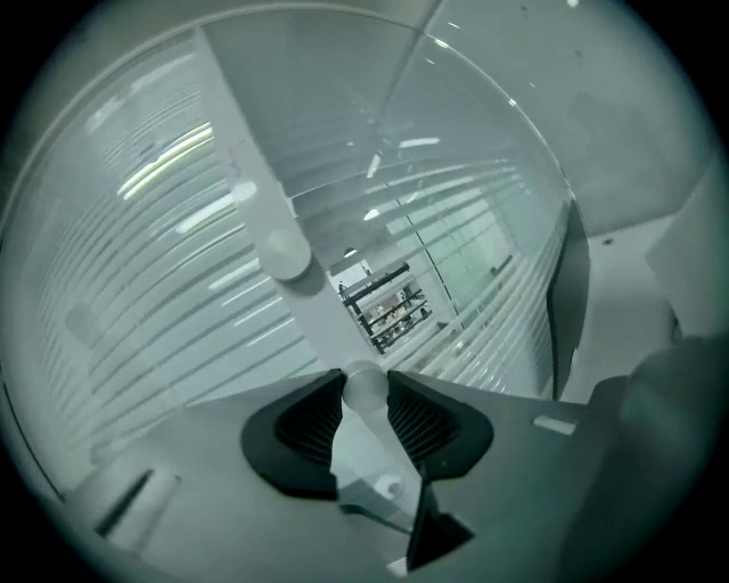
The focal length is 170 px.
Let me know whether pixel x=229, y=313 is farther from the camera than 5 centimetres. Write 1 for yes and 0 for no. Answer: 1
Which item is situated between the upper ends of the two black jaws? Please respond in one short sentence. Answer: A pale, rounded piece is between the upper ends of the two black jaws.
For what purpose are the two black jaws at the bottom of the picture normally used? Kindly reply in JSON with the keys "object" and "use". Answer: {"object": "black jaws", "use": "gripping and holding objects"}
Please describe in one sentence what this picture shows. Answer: The picture is a wide-angle view of two black ribbed gripper jaws near a pale bar with rounded parts, in front of a glossy surface with curved stripes and bright streaks.
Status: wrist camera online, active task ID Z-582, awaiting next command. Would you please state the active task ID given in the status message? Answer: Z-582
